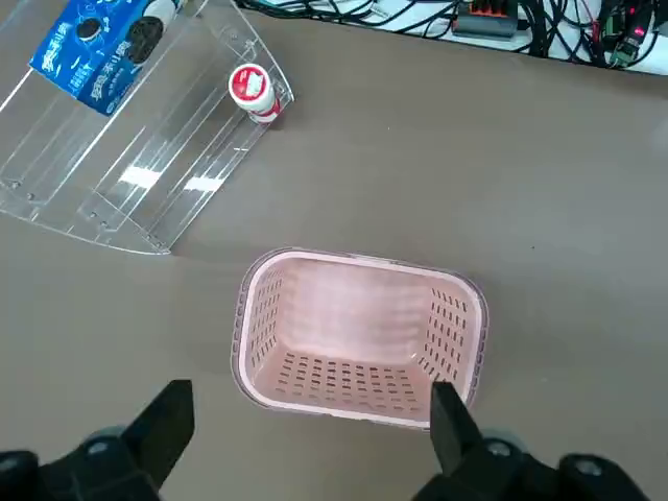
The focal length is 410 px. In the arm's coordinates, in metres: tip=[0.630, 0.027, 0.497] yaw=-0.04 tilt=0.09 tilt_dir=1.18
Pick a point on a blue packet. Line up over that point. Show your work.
Blue packet: pixel (98, 57)
Going straight down, the gripper lands at: (326, 275)
Gap right in the image ~ -0.211 m
Gap up in the image ~ 0.229 m
Image right, in the arm's axes = (cos(yaw), sin(yaw)) = (cos(-0.04), sin(-0.04)) = (0.999, -0.040)
Image up, in the arm's axes = (-sin(yaw), cos(yaw)) = (0.040, 0.999)
Move = gap right * image right + gap up * image up = -0.211 * (0.999, -0.040) + 0.229 * (0.040, 0.999) = (-0.202, 0.237) m
Goal = tip + move = (0.630, 0.027) + (-0.202, 0.237) = (0.428, 0.264) m
Distance to move = sqrt((-0.202)**2 + 0.237**2) = 0.311 m
Already lined up (within 0.02 m)? 0.311 >= 0.02, so no
